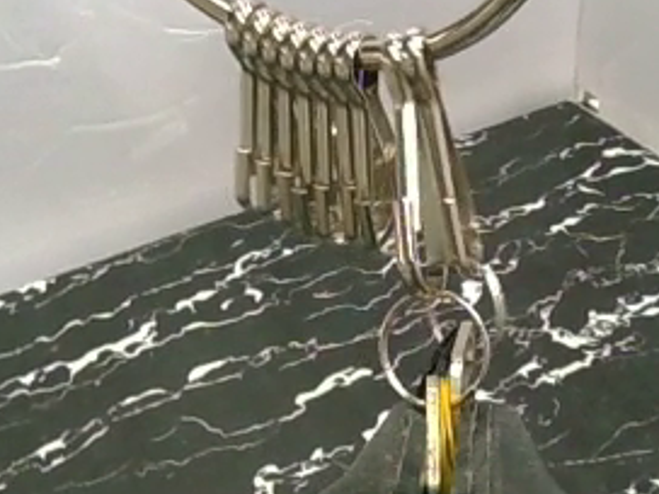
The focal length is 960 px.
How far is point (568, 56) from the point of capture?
88.3 cm

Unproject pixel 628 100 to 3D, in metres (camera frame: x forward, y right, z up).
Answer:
(0.835, 0.268, 0.133)

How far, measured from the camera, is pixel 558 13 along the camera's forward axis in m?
0.853

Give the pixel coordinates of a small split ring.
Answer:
[434, 352]

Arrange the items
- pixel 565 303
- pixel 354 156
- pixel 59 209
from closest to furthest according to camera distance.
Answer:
pixel 354 156 < pixel 565 303 < pixel 59 209

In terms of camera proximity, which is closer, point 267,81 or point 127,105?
point 267,81

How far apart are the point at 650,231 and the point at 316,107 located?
605 mm

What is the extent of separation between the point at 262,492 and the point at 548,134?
436 mm

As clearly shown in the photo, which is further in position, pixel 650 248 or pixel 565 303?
pixel 650 248

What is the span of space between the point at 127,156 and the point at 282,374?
0.726 ft

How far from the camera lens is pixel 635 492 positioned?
0.513 metres

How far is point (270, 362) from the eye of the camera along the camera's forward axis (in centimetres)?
62.8

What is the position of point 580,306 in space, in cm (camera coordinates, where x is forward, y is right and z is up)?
(64.2, 17.3, -4.1)

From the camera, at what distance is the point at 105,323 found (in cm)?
67.2

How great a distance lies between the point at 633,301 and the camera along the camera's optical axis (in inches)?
25.29

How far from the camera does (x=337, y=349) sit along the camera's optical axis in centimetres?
63.0

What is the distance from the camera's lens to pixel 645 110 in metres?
0.818

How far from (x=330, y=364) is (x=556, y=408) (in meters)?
0.148
